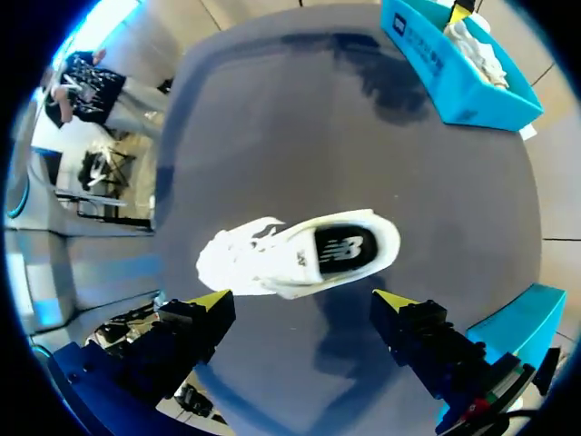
> In this picture, how far from the camera is the shoe at [300, 255]? Answer in centimeters.
18.9
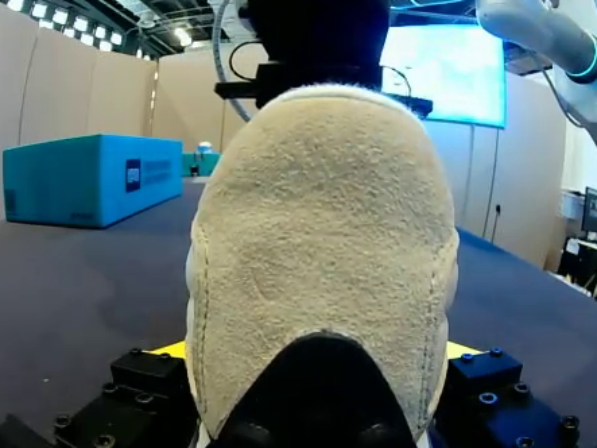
> In this picture, how far from the camera is the spot at pixel [136, 50]? Answer in centimeters.
416.3
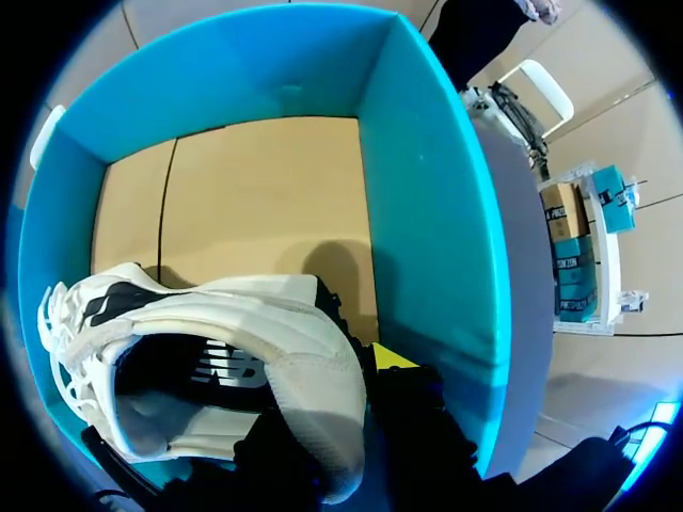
> In this picture, how far from the camera is the spot at pixel [408, 177]? Answer in centimeters.
12.3
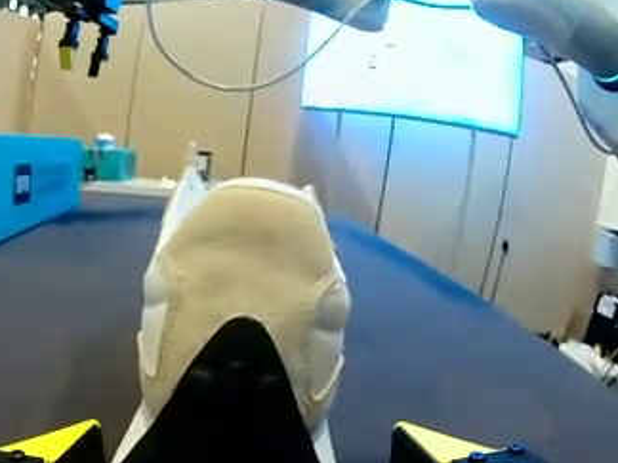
> In this picture, how far from the camera is the shoe at [237, 305]? Answer in centimeters.
10.6
